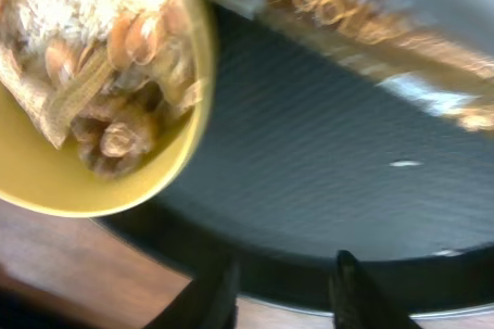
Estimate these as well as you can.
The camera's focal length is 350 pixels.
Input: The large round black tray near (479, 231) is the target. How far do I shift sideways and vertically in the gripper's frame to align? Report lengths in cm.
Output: Move the gripper 9.5 cm right and 4.0 cm down.
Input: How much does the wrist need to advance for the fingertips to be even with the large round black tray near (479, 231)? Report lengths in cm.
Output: 6.4 cm from the fingertips.
